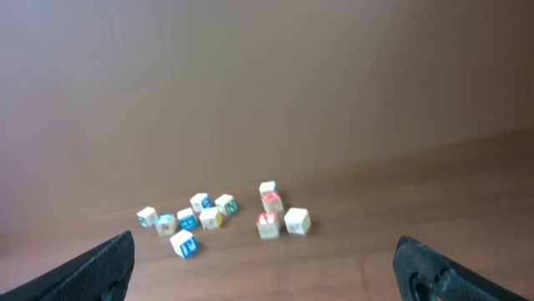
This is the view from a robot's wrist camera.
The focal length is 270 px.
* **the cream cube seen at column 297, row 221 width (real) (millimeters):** 41
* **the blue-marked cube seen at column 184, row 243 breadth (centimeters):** 4
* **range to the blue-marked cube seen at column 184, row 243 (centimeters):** 46
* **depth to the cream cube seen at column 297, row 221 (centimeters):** 43
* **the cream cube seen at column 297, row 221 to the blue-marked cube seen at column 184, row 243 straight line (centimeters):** 19
